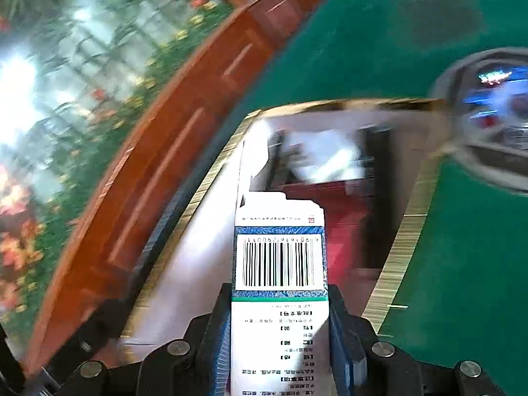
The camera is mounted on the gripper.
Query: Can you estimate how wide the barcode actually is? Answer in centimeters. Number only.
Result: 2.0
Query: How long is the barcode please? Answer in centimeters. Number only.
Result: 3.2
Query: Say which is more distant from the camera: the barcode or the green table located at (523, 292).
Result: green table
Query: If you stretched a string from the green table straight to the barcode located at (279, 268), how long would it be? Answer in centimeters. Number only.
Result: 15.4
